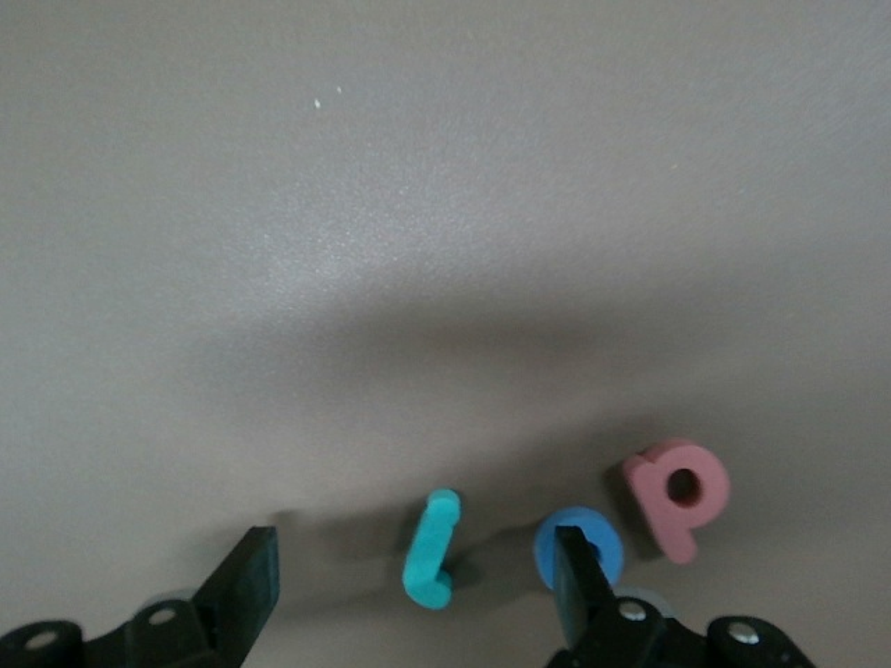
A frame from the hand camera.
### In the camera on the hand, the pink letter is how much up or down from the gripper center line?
up by 0.5in

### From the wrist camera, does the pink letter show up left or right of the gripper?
right

